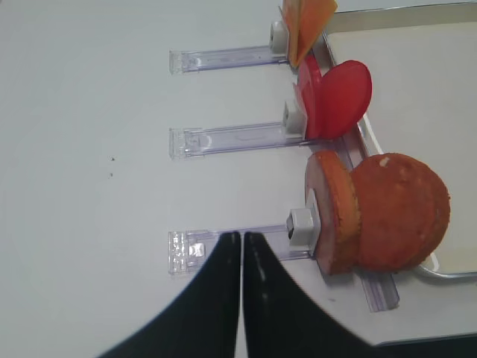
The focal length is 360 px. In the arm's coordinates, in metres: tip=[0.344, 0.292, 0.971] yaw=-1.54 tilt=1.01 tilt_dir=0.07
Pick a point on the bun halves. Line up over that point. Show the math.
Bun halves: pixel (387, 212)
Going straight down, the gripper lands at: (258, 353)
Offset right in the image: about 0.105 m
Offset up in the image: about 0.087 m
Image right, in the arm's axes = (cos(yaw), sin(yaw)) = (cos(-1.54), sin(-1.54)) = (0.031, -1.000)
Image up, in the arm's axes = (-sin(yaw), cos(yaw)) = (1.000, 0.031)
Move = offset right * image right + offset up * image up = 0.105 * (0.031, -1.000) + 0.087 * (1.000, 0.031) = (0.090, -0.102) m
Goal = tip + move = (0.344, 0.292) + (0.090, -0.102) = (0.434, 0.190) m
Distance to move = sqrt(0.090^2 + (-0.102)^2) = 0.136 m
Lined up before the move (within 0.02 m)? 0.136 >= 0.02, so no
